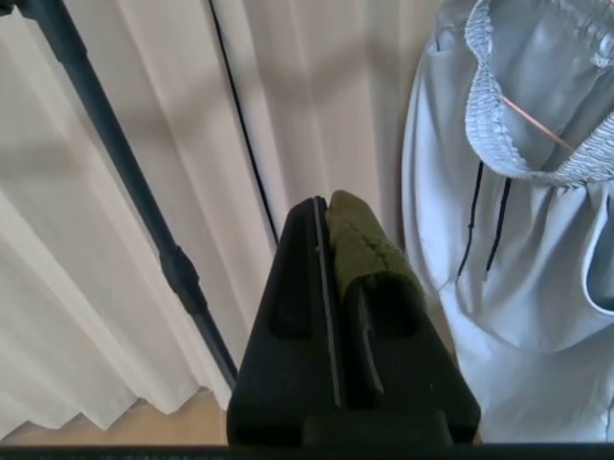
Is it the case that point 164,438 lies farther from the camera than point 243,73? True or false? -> True.
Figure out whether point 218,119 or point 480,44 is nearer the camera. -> point 480,44
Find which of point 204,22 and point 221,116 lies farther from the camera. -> Looks like point 221,116.
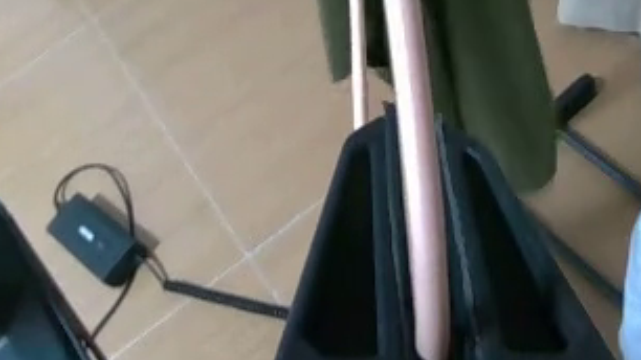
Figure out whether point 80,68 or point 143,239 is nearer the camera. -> point 143,239
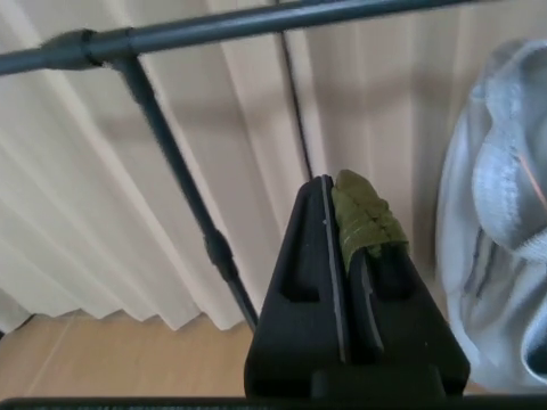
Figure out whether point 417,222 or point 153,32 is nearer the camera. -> point 153,32
